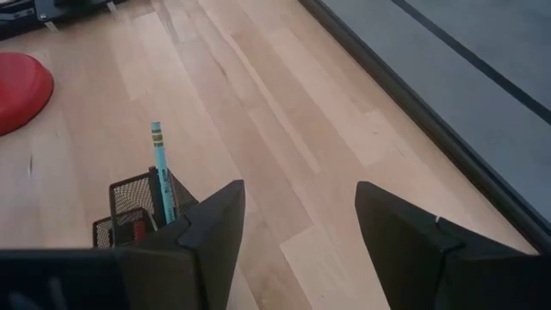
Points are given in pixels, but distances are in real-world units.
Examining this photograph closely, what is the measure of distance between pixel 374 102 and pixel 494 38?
1900 millimetres

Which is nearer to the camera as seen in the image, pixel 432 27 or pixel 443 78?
pixel 443 78

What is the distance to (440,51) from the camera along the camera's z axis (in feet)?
5.500

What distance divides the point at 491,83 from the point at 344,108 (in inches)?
63.71

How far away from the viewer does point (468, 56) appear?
164.1cm

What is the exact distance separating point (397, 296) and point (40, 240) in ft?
1.295

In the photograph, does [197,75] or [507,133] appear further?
[507,133]

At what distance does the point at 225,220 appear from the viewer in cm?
7.8

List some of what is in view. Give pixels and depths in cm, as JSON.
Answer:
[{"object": "pale teal pen", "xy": [159, 168], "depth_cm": 24.1}]

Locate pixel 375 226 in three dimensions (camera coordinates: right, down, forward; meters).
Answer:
(0.033, 0.023, 0.090)

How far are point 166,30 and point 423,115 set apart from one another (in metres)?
0.442

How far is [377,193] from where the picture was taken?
9.3cm

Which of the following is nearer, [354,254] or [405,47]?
[354,254]

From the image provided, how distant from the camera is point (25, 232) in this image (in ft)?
1.072

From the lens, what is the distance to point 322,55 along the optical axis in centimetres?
45.0

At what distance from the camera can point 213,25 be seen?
497mm

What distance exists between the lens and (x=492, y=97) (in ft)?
4.892

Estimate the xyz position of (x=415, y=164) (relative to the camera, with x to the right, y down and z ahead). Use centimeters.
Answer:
(17.8, 1.1, 35.3)
